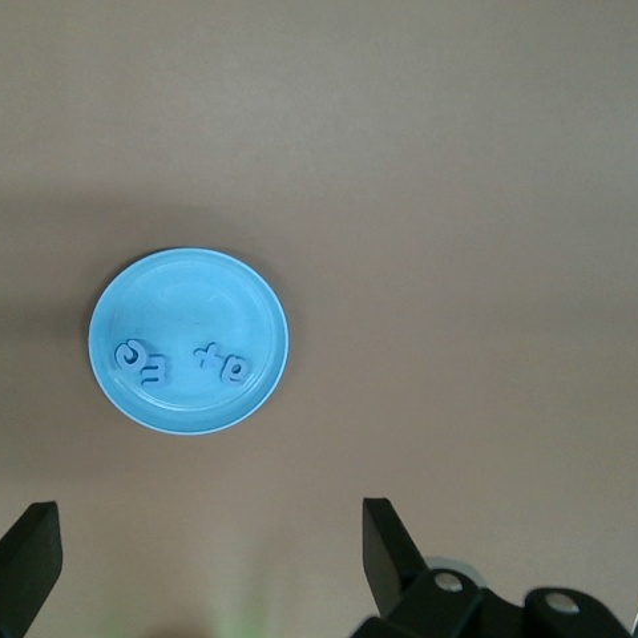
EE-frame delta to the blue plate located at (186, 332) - 1.8 inches to the left, 0.2 inches up and 14.5 inches forward.
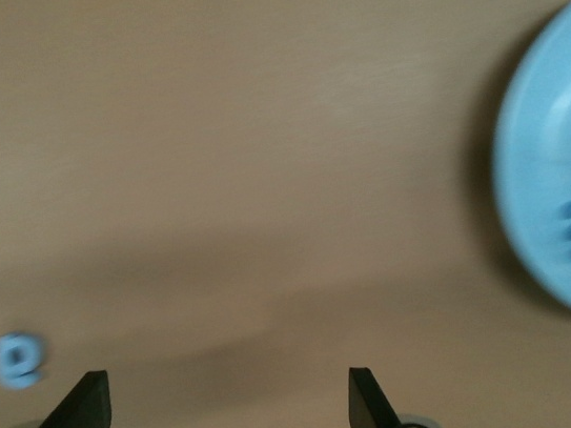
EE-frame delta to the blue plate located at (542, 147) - 7.0 inches to the right, 3.9 inches up and 3.1 inches forward.
